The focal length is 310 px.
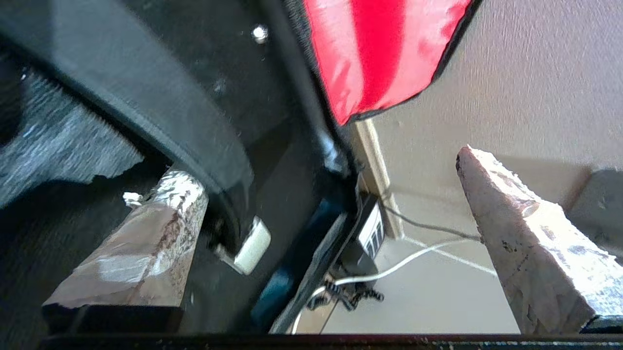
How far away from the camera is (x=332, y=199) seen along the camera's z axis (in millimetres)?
238

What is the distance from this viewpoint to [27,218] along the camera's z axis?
97 millimetres

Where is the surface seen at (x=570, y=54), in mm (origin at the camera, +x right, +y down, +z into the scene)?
(183, -89, 223)

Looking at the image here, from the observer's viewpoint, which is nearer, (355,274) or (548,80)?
(548,80)

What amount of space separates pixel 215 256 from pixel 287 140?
79 millimetres

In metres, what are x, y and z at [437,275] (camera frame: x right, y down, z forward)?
(0.260, 0.208, 0.666)

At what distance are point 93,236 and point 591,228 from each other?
0.46 meters

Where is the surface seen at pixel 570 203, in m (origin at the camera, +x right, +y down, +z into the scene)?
(0.280, 0.028, 0.342)

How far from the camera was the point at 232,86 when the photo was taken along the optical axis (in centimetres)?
15.1

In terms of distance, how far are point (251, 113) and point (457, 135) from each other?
0.872 feet

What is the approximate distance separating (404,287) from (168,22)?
680 mm

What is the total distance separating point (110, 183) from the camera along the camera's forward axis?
0.11 metres

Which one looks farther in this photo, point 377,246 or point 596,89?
point 377,246

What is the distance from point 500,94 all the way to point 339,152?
168mm

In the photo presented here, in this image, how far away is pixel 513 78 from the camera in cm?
26.0

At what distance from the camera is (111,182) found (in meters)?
0.11

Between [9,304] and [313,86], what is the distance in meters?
0.16

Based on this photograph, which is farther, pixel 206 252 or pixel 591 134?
pixel 591 134

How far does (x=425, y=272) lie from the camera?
2.226ft

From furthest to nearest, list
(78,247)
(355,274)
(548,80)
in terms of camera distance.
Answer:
(355,274) → (548,80) → (78,247)

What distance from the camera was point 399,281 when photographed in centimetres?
69.1

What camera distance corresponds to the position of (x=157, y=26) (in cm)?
11.8

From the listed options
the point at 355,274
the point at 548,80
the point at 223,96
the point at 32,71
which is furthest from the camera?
the point at 355,274
